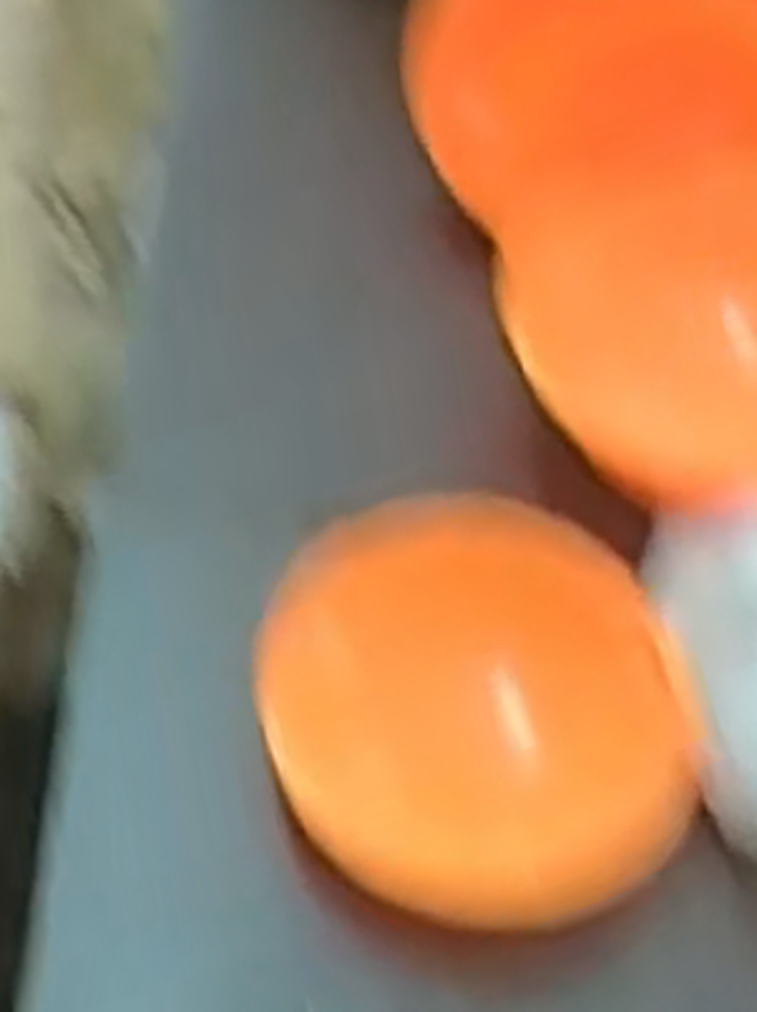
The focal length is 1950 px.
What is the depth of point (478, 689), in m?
0.249
